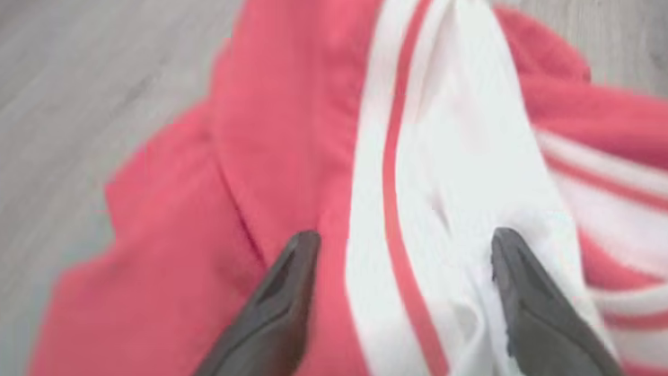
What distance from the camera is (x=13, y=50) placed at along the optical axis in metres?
1.104

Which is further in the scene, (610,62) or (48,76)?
(48,76)

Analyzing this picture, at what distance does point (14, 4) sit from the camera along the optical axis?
4.131ft

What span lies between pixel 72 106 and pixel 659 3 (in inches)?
45.79

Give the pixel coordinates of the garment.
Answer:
[295,134]

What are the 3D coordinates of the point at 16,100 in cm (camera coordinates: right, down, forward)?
(-63.4, -17.6, 97.5)

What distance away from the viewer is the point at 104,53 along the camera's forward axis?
1022mm

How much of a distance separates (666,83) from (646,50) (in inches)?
3.58

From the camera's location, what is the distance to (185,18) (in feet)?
3.438

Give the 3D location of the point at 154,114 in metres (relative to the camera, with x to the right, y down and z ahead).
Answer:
(-0.321, -0.133, 0.858)

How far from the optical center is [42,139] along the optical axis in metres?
0.880

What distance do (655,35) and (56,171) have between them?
1088 millimetres

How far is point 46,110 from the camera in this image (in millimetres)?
933

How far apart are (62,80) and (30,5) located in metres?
0.405

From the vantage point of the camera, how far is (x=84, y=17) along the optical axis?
1136mm

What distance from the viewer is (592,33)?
762 mm
